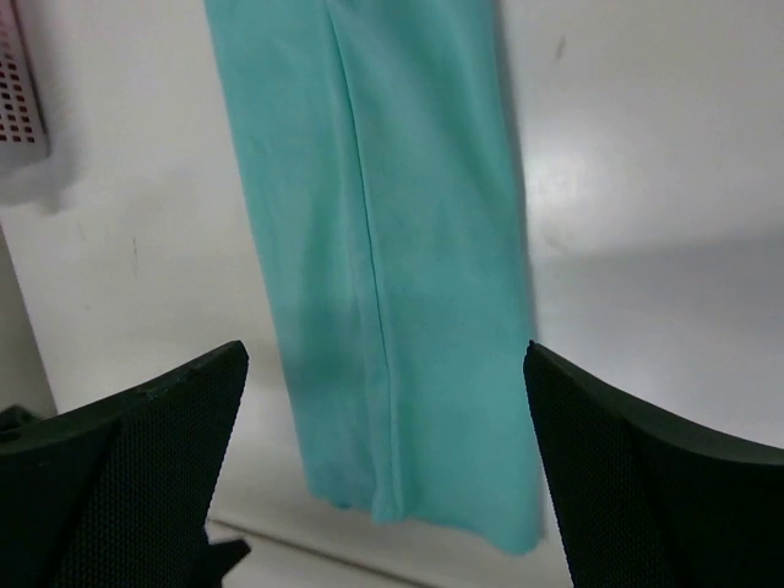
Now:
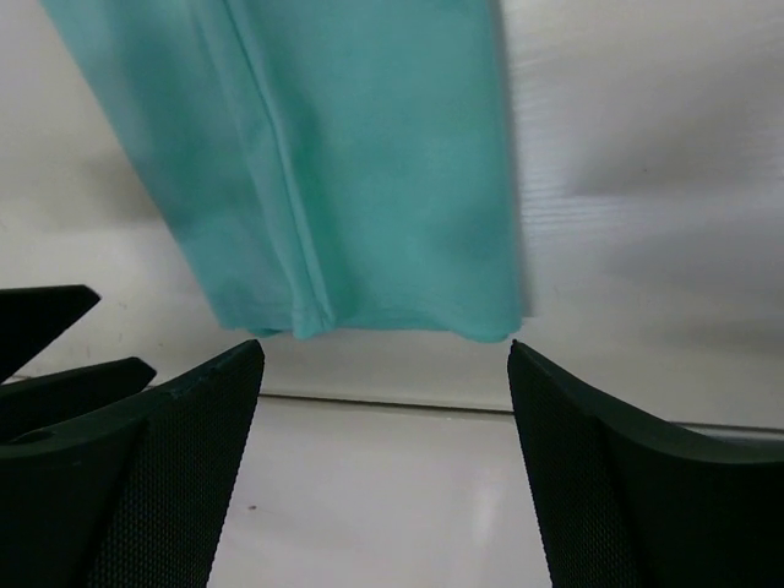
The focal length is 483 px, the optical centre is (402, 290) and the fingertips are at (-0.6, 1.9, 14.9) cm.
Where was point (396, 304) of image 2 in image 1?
[446, 509]
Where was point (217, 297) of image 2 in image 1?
[313, 470]
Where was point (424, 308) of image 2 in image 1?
[466, 515]
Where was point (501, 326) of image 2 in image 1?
[521, 543]
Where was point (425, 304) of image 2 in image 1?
[467, 513]
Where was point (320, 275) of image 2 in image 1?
[401, 480]
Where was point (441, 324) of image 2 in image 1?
[477, 529]
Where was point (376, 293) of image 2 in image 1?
[434, 498]
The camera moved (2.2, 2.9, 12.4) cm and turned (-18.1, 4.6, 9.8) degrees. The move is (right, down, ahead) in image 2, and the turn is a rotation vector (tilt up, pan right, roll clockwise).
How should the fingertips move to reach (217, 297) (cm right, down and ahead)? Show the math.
Match in image 1: (313, 470)
Lens distortion: small
With the camera's turn undone = (313, 470) rotated by (18.1, -4.6, -9.8) degrees = (297, 327)
Parallax in x = 297 - 217 = 80 px
Pixels from centre = 297 - 402 = -105 px
Depth = (focal length · move right - pixels from centre · move ahead) / parallax = (483 · 2.2 - (-105) · 12.4) / 80 = (1062.6 - (-1302)) / 80 = 2364.6 / 80 = 29.6 cm
Right of the camera = (x - centre x) · depth / focal length = (217 - 402) · 29.6 / 483 = -11.3 cm
Down from the camera = (y - centre y) · depth / focal length = (297 - 290) · 29.6 / 483 = 0.4 cm
Offset = (right, down, depth) - fingertips = (-11.3, 0.4, 29.6) - (-0.6, 1.9, 14.9) = (-10.7, -1.5, 14.7) cm
Would the fingertips close on that exact spot? no
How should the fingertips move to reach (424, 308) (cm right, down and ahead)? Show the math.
Match in image 1: (466, 515)
Lens distortion: small, but the point shifts too little to triangulate reliably
Depth ≈ 23.1 cm
Right of the camera = (x - centre x) · depth / focal length = (424 - 402) · 23.1 / 483 = 1.1 cm
Down from the camera = (y - centre y) · depth / focal length = (308 - 290) · 23.1 / 483 = 0.9 cm
Offset = (right, down, depth) - fingertips = (1.1, 0.9, 23.1) - (-0.6, 1.9, 14.9) = (1.7, -1.0, 8.2) cm
Would the fingertips close on that exact spot? no
